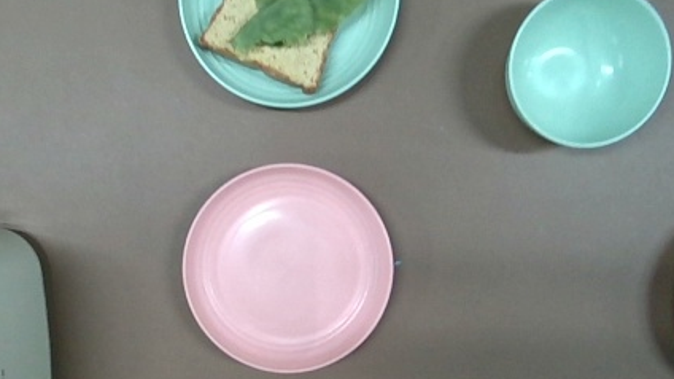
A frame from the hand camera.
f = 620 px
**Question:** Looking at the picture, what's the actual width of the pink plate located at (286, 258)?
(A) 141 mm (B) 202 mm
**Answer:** B

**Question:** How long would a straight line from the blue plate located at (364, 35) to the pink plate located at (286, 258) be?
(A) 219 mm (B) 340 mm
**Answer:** A

